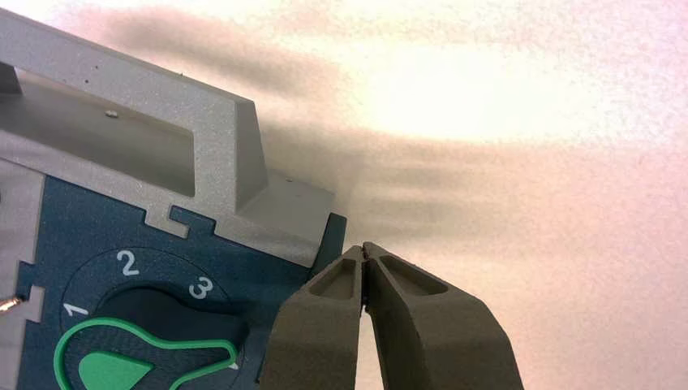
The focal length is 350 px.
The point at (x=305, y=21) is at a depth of 7 inches.
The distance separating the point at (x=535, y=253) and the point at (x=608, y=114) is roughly 3 inches.
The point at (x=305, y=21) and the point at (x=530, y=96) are 5 inches apart.
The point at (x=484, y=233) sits 8 inches from the camera.
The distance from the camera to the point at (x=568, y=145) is 7 inches.
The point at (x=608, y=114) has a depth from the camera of 7 inches.
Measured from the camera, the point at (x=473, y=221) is 8 inches away.
